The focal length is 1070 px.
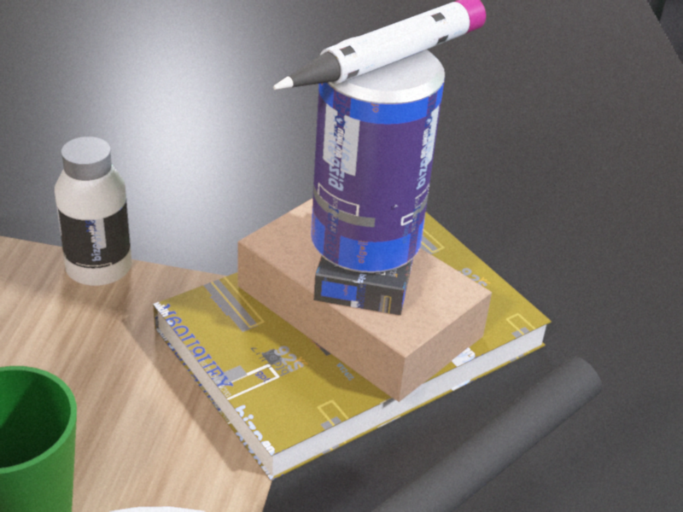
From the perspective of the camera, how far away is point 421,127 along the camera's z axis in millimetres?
561

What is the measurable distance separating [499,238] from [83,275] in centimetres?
29.7

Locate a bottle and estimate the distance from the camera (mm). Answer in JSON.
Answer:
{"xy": [92, 213], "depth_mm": 682}

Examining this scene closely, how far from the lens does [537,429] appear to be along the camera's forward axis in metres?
0.497

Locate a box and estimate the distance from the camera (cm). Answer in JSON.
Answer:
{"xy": [359, 334], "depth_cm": 62.3}

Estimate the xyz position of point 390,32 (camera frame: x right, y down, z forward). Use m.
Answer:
(0.025, -0.115, 0.553)

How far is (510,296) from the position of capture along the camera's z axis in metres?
0.704

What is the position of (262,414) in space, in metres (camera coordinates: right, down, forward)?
(-0.045, 0.090, 0.613)

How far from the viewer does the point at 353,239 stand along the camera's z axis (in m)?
0.602

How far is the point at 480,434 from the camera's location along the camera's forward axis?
49.3 cm

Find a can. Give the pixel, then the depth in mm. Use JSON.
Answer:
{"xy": [376, 163], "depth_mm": 567}

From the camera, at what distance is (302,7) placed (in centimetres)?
104.4

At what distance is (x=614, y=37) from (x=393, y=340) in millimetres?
548

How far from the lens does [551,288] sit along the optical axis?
74.7 centimetres

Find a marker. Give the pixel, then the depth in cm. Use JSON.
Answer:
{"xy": [388, 44], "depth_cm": 55.0}

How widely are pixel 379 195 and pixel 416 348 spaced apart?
0.092 metres

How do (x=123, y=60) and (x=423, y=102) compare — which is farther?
(x=123, y=60)

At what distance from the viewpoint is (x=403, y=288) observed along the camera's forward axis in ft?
2.012

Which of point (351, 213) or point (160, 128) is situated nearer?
point (351, 213)

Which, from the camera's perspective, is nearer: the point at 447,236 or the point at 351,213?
the point at 351,213

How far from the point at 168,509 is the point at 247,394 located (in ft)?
0.514
